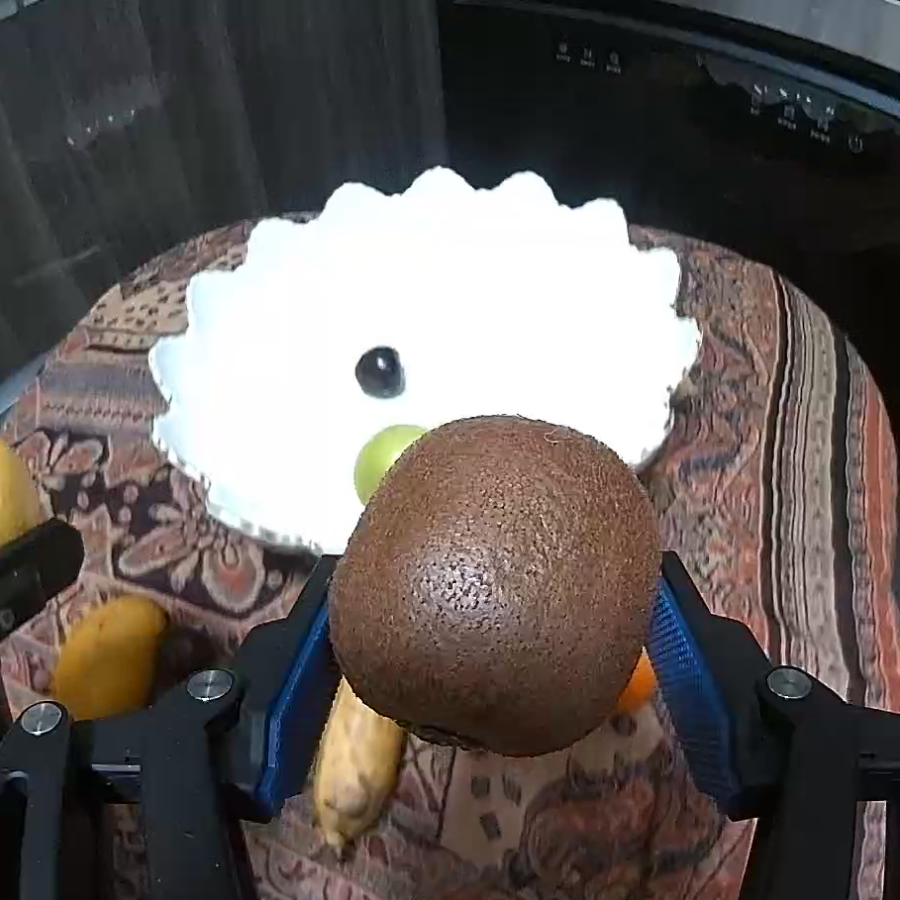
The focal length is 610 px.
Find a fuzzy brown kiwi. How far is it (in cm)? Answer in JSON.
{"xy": [496, 577], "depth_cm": 8.4}
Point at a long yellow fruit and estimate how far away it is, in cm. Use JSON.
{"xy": [358, 751], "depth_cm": 19.8}
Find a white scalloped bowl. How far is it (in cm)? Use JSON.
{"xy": [513, 300], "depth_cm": 37.9}
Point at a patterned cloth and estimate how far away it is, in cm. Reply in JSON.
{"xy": [578, 876], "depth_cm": 17.9}
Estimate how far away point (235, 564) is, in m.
0.279
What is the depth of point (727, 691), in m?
0.072
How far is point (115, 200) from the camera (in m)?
0.463
